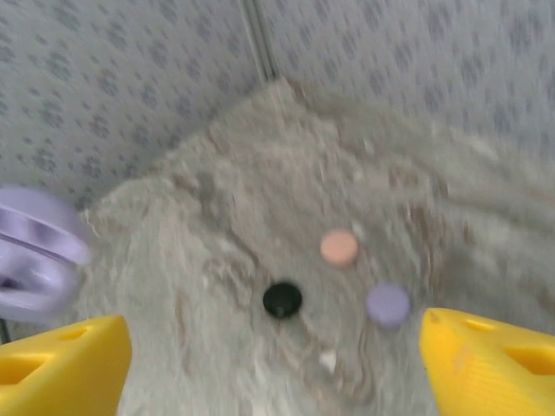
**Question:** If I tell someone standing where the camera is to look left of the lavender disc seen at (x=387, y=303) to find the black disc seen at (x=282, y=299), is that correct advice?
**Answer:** Yes

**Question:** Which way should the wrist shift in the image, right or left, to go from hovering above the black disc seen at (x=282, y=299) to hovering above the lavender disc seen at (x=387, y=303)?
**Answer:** Right

